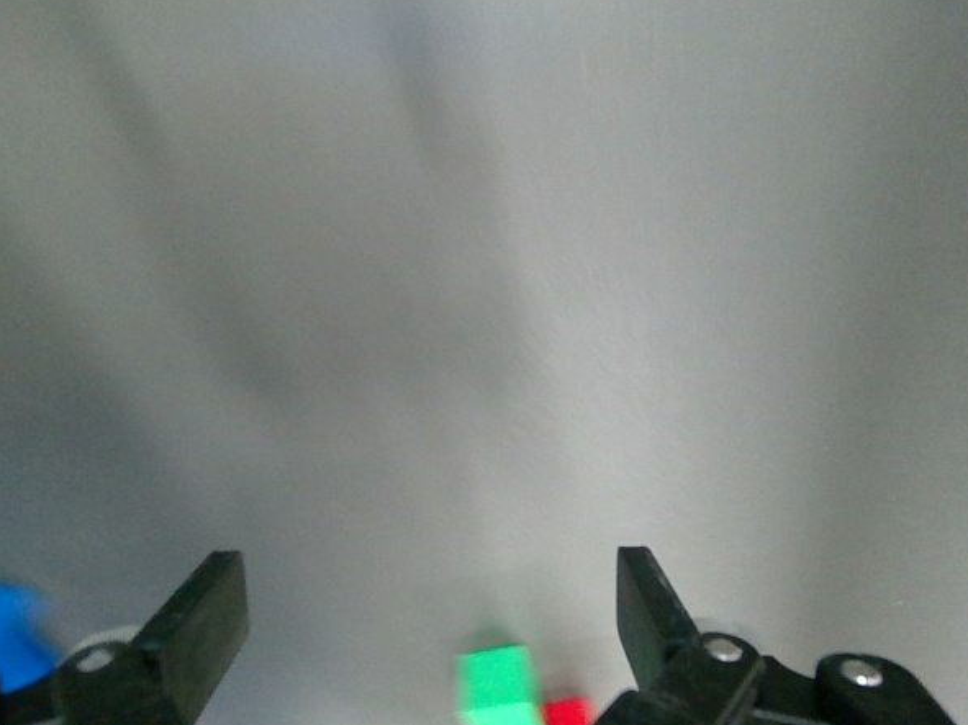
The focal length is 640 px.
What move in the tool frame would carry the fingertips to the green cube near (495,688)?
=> 2.2 cm right, then 13.8 cm down, then 17.0 cm forward
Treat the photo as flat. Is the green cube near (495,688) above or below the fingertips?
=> below
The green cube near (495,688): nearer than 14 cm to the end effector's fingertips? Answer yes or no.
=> no
